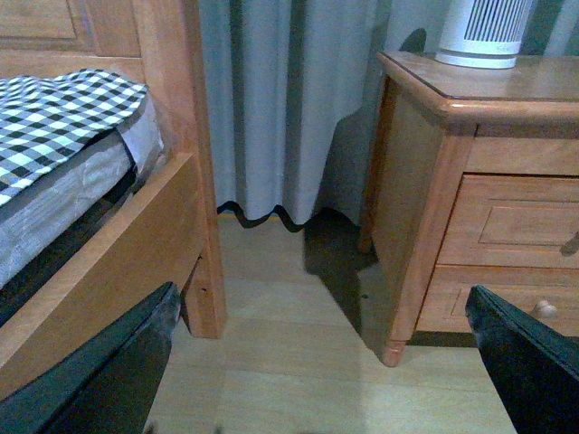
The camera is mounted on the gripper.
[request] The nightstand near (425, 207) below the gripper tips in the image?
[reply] no
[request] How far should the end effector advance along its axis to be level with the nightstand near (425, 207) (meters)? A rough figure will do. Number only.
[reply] 0.33
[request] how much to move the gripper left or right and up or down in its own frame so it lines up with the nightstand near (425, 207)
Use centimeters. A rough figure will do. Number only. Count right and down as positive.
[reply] [17, 14]
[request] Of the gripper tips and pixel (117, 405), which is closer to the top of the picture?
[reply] the gripper tips
